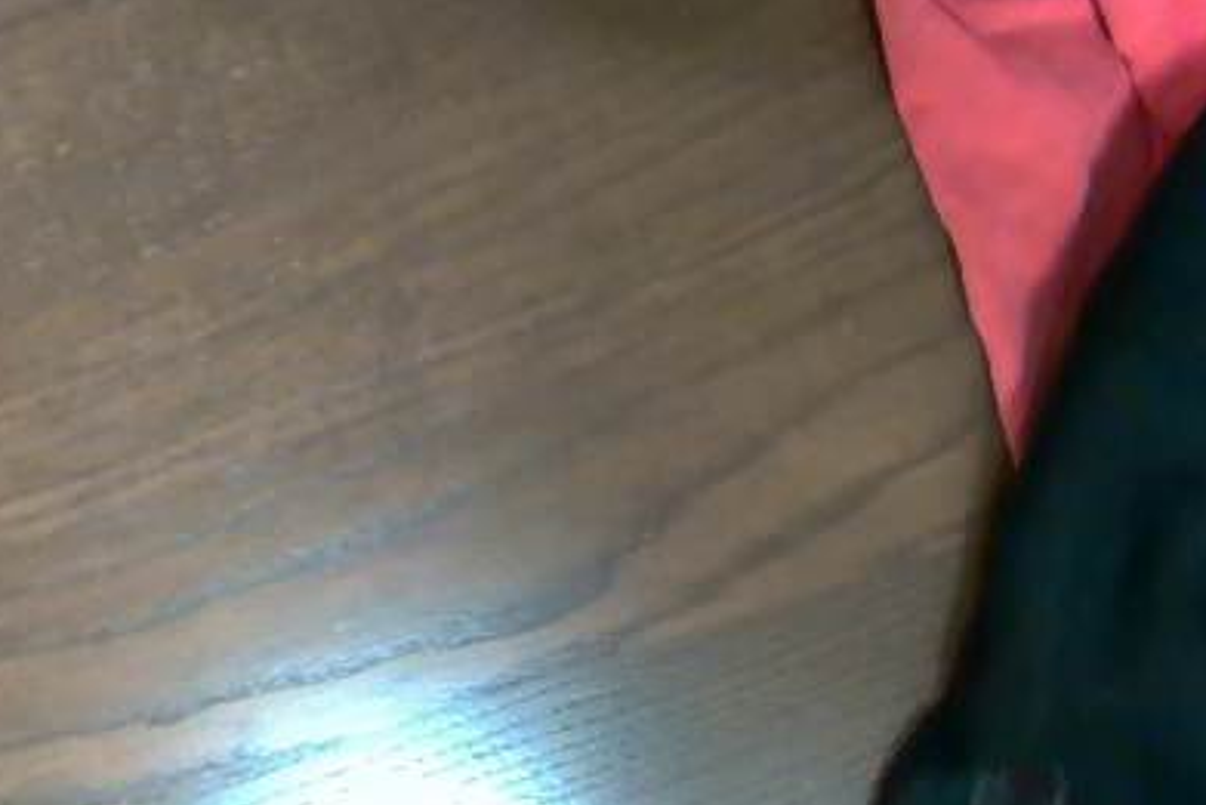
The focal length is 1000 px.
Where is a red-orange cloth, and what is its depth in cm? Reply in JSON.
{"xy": [1065, 44], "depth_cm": 22.2}
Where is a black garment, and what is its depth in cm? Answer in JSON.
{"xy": [1182, 683], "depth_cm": 23.4}
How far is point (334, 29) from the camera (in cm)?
23.6
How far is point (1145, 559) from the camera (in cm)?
22.9
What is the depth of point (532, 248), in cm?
24.2
